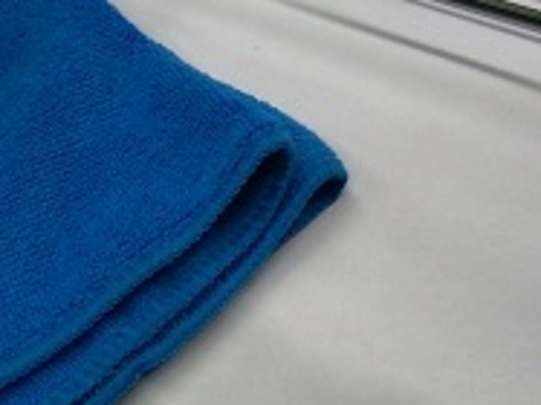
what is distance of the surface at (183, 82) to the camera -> approximately 18.8 cm
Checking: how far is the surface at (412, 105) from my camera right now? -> approximately 19.4 cm
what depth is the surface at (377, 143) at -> approximately 18.6 cm
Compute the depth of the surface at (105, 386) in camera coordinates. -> approximately 13.7 cm
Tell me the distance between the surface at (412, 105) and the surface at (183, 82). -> approximately 6.8 cm
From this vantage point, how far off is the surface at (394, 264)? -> approximately 15.9 cm
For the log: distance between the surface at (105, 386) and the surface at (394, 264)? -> approximately 7.6 cm
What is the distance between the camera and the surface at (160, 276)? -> approximately 15.5 cm
